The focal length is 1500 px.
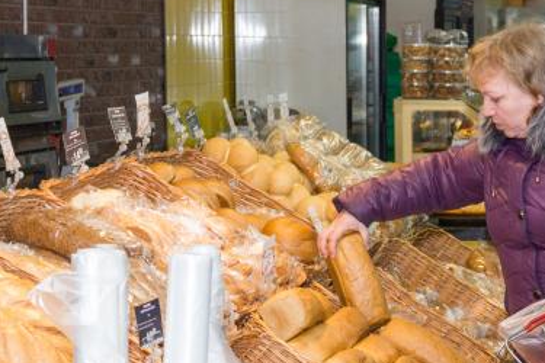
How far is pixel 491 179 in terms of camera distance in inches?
163

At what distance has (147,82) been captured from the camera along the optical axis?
7.24 meters

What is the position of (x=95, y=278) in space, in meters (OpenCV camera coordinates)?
(-0.27, 0.15, 2.27)

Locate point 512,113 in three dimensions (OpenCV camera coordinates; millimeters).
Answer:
(635, -180, 3948)

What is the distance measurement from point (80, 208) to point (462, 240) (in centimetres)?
277

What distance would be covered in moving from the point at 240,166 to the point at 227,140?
25 centimetres

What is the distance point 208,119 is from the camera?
7838 mm

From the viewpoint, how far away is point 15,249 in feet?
12.4

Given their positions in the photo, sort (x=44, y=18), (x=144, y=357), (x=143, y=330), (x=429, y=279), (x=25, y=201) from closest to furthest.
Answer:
(x=143, y=330) → (x=144, y=357) → (x=25, y=201) → (x=429, y=279) → (x=44, y=18)

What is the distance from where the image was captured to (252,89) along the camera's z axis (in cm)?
802

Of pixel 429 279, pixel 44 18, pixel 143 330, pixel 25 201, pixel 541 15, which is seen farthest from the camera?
pixel 541 15

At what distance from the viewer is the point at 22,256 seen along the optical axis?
3.64m

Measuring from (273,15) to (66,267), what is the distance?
432 centimetres

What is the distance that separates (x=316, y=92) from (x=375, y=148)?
0.77 meters

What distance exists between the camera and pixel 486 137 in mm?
4139

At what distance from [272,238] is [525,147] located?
777 millimetres

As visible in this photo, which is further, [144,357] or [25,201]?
[25,201]

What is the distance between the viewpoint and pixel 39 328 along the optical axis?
312 cm

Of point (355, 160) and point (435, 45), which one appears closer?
point (355, 160)

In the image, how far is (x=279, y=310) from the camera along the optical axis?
13.5 feet

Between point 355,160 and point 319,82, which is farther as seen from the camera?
point 319,82

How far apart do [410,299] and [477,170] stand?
635 mm

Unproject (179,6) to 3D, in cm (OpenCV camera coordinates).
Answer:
(-46, -86, 752)
